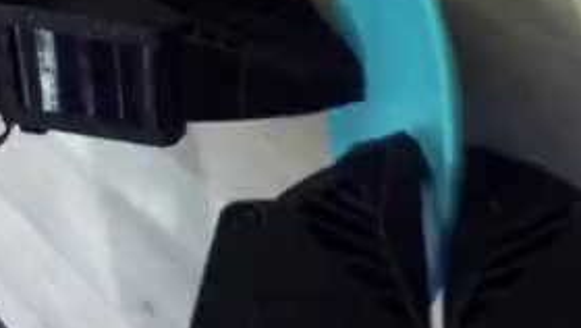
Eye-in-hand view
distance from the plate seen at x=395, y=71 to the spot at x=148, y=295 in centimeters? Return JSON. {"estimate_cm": 27.9}
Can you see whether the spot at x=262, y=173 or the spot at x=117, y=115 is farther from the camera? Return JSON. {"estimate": "spot at x=262, y=173"}
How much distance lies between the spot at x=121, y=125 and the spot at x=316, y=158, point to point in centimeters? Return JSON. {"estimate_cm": 9.2}
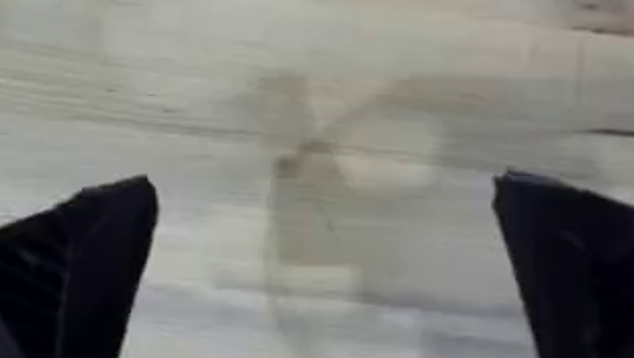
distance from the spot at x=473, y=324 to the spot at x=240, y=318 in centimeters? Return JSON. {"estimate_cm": 14.2}
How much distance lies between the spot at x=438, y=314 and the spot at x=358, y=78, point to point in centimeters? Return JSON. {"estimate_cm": 15.1}
